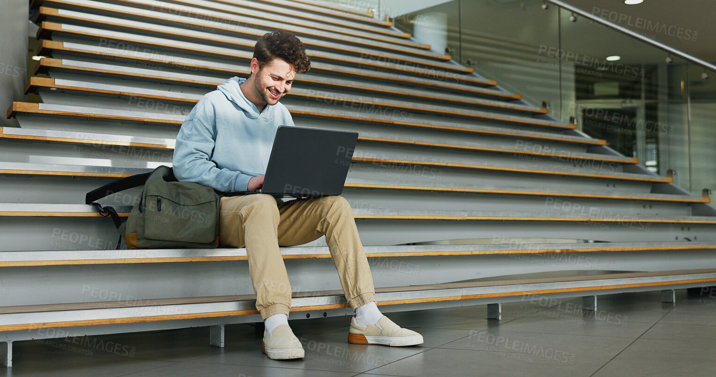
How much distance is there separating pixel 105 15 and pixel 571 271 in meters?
3.77

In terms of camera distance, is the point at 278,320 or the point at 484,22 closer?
the point at 278,320

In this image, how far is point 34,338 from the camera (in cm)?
198

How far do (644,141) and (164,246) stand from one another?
3625 millimetres

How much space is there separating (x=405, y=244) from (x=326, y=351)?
1117 millimetres

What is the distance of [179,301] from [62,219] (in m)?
0.58

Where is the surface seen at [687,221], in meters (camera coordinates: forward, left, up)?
(4.13, -1.98, -0.20)

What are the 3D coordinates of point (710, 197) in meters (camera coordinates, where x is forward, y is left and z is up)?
(4.51, -2.31, -0.06)

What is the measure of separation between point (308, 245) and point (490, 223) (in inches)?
38.5

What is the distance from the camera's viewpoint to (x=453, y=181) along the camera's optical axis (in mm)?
3856

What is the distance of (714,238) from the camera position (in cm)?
430

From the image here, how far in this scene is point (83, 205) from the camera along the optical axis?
2.44 meters

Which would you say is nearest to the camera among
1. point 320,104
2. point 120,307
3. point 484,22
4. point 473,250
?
point 120,307

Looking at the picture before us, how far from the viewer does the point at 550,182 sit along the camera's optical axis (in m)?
4.16

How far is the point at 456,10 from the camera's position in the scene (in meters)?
5.83

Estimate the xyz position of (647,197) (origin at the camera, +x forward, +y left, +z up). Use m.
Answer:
(4.21, -1.77, -0.06)

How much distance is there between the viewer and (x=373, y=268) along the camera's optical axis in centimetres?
284

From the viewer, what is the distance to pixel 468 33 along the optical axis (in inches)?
227

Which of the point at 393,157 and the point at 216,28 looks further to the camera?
the point at 216,28

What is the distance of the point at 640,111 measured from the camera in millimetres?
4911

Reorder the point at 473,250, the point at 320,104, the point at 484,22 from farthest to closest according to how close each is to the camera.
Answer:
the point at 484,22 → the point at 320,104 → the point at 473,250

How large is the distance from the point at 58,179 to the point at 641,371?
213 cm

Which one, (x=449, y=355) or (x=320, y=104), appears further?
(x=320, y=104)
